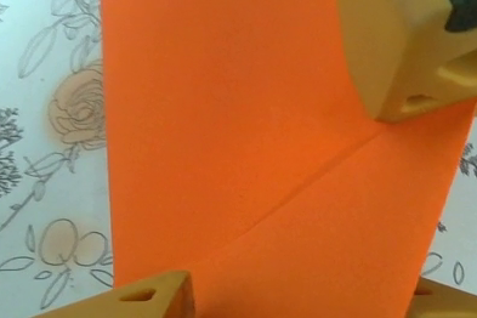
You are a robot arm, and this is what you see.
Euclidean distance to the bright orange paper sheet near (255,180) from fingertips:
27 mm
